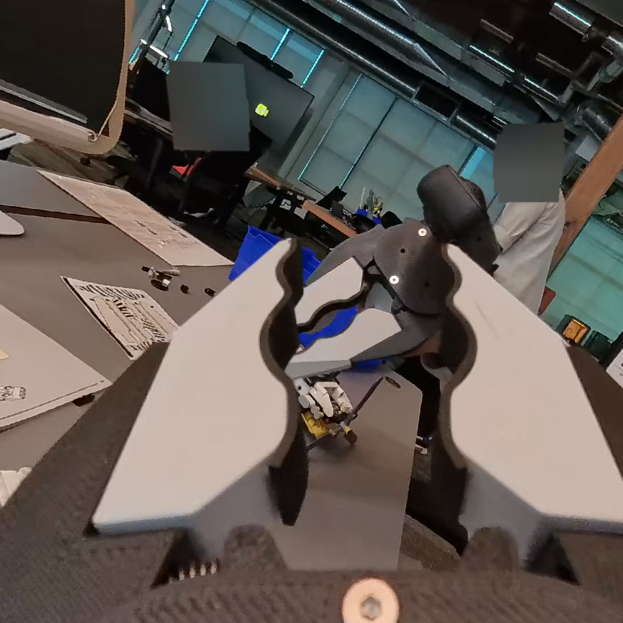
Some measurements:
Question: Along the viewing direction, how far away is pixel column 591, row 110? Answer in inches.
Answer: Looks like 143.6in.

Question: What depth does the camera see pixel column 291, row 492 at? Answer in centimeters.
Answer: 7.7cm from the camera.

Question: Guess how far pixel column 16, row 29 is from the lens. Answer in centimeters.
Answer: Pixel column 16, row 29 sits about 45.0cm away.

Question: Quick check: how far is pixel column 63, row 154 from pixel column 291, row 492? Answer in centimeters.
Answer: They're about 455.1cm apart.

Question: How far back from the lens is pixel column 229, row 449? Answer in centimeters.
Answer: That's 7.5cm.

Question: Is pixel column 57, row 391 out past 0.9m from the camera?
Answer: nope

